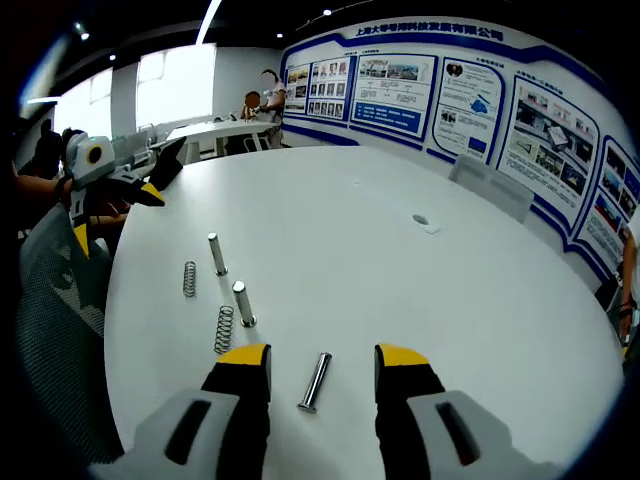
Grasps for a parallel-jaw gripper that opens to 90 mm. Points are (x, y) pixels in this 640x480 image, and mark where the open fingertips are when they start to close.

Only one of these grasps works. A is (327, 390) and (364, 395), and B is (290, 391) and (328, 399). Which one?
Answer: B

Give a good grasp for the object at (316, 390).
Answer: [[299, 376], [335, 386]]

